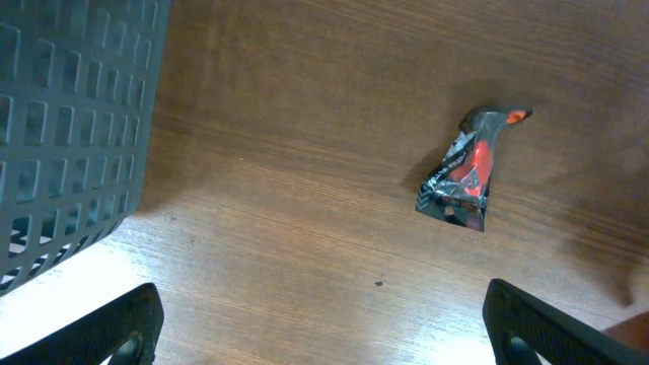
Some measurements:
Please tell me the depth of the point at (153, 244) as seen from the camera. (Unit: cm) Digits only.
Answer:
37.7
Estimate the real-world distance between the point at (153, 244) and the point at (164, 297). (Unit: cm) Digits only.
Answer:
6.4
How far is it from the point at (276, 342) over to the point at (349, 254), in cm? Digits only.
Answer:
13.5
Looking at this photo, what's the depth of the point at (574, 148), in cm? Digits only.
Answer:
34.7
